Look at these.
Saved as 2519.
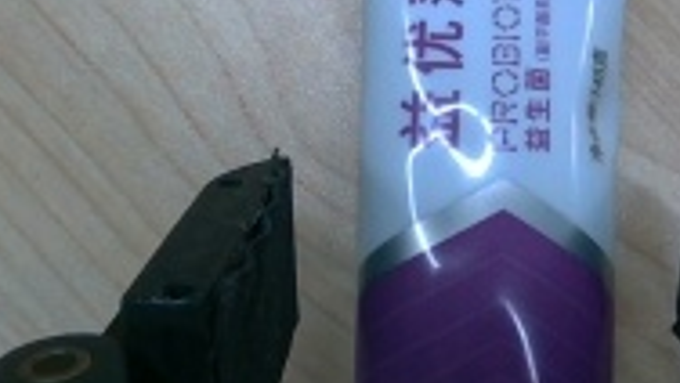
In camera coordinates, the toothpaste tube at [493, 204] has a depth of 10 centimeters.
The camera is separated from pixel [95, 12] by 13 centimeters.
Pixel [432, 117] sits 11 centimeters from the camera.
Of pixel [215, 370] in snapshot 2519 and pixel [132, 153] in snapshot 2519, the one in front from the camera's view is pixel [215, 370] in snapshot 2519.
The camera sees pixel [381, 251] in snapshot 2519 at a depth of 10 centimeters.
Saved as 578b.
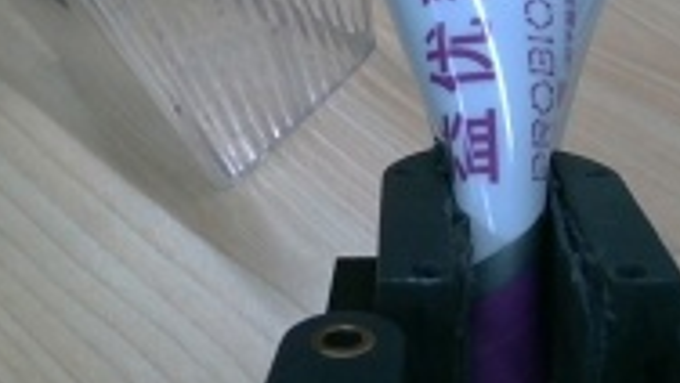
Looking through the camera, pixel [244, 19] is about 22 centimeters away.
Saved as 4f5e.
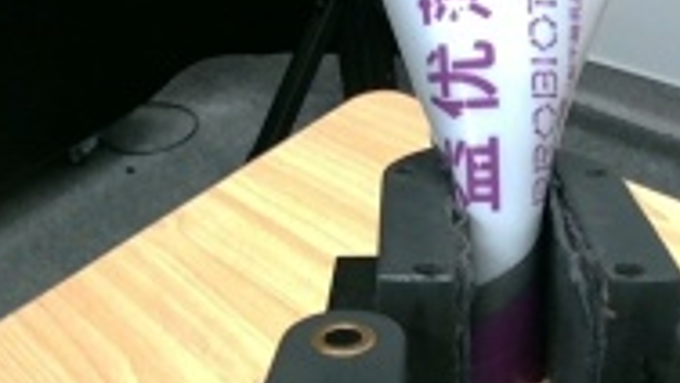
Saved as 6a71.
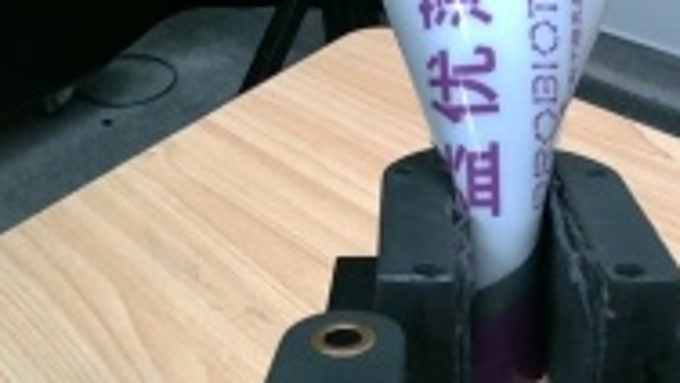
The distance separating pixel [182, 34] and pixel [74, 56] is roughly 35 centimeters.
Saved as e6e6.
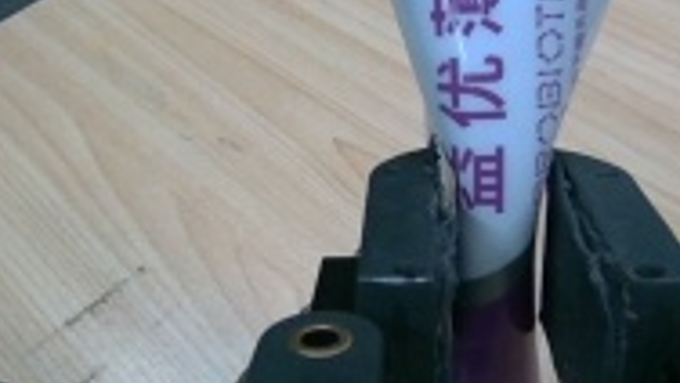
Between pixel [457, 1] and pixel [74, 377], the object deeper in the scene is pixel [74, 377].
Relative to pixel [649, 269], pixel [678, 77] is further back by 22 centimeters.
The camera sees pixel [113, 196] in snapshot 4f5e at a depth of 159 centimeters.
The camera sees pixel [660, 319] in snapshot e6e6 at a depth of 7 centimeters.
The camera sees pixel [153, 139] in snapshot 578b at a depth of 29 centimeters.
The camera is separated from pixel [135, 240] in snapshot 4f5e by 43 centimeters.
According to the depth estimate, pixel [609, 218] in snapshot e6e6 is 8 centimeters from the camera.
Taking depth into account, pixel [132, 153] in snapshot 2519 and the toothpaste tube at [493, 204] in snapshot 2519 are 6 centimeters apart.
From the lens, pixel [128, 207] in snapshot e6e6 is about 28 centimeters away.
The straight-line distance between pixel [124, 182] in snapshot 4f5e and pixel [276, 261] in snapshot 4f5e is 128 centimeters.
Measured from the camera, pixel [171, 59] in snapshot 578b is 21 centimeters away.
